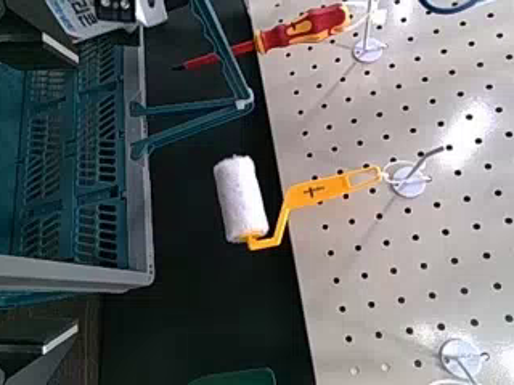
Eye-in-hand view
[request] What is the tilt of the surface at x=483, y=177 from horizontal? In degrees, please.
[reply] 2
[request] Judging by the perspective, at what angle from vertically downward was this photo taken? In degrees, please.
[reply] 21
